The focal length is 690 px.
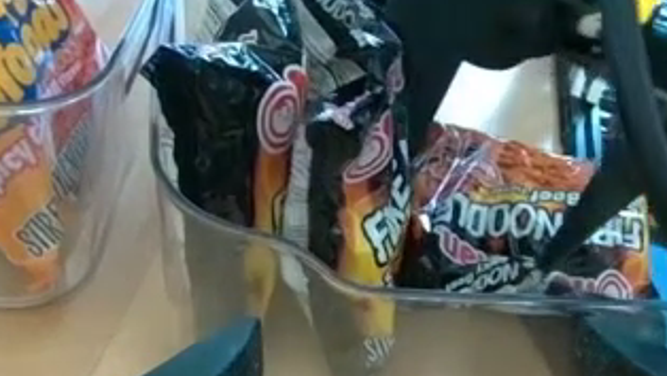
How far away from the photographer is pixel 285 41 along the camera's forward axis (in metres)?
0.224

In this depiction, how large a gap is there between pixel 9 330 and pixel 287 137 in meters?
0.133

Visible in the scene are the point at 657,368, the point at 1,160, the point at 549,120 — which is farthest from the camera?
the point at 549,120

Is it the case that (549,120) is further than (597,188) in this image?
Yes

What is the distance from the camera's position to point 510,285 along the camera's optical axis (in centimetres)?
26.3

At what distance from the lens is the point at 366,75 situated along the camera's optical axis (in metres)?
0.213

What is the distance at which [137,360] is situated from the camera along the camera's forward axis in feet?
0.848

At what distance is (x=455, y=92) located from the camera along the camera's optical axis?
17.99 inches

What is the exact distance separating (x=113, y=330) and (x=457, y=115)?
259 mm

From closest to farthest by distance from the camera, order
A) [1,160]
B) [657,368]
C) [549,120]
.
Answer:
[657,368]
[1,160]
[549,120]

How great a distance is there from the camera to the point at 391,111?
0.213 meters

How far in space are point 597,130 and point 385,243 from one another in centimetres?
28.8

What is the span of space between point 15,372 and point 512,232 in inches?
7.52

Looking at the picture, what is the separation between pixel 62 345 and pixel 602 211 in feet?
0.666

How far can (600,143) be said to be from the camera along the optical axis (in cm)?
44.1

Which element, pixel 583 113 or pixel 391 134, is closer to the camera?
pixel 391 134

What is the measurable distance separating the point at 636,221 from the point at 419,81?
4.69 inches

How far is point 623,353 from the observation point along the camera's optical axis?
0.088 m

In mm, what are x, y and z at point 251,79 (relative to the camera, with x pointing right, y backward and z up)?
(-24, -207, 32)

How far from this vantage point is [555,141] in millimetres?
447

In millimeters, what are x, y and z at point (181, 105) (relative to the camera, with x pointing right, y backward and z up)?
(-45, -208, 24)

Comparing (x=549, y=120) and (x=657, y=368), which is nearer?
(x=657, y=368)

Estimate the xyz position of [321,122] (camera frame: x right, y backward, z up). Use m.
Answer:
(-0.003, -0.208, 0.020)
